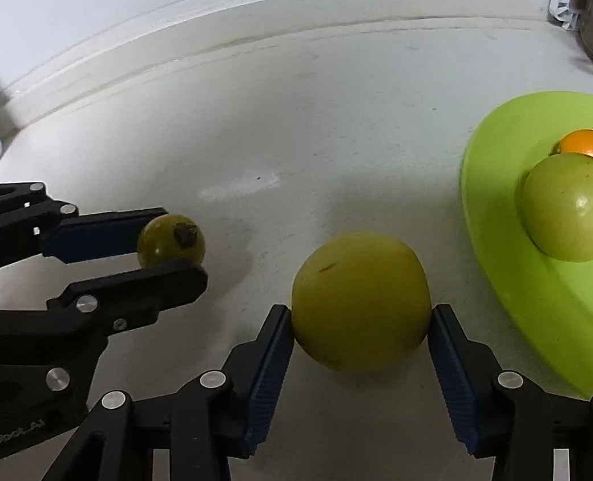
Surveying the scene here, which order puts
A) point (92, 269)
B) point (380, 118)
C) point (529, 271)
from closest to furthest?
point (529, 271)
point (92, 269)
point (380, 118)

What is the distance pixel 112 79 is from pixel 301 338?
1.238 ft

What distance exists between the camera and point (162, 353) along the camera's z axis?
154 millimetres

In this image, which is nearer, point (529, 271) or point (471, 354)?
point (471, 354)

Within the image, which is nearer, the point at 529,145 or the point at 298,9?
the point at 529,145

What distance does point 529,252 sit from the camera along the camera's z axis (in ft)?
0.42

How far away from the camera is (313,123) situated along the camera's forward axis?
224 millimetres

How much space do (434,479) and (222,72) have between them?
12.99 inches

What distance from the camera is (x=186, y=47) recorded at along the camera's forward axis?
321mm

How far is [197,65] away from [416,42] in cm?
21.5

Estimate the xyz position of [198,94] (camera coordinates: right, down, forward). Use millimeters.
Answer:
(-88, -121, 276)

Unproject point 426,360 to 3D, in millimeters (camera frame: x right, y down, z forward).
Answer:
(51, 49, 129)

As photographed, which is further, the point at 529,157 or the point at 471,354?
the point at 529,157

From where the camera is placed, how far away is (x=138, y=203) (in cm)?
21.4

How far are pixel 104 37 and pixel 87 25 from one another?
0.098 feet

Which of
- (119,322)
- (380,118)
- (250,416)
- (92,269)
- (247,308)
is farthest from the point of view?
(380,118)

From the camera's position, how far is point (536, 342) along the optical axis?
0.339 ft

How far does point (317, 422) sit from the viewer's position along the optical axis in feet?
0.41

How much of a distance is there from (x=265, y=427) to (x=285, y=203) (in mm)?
126

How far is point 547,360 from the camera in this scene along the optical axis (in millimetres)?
98

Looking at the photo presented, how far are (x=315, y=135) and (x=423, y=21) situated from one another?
0.21 metres

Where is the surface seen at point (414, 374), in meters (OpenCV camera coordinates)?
(0.045, 0.054, 0.128)

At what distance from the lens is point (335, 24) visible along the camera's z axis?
12.30 inches
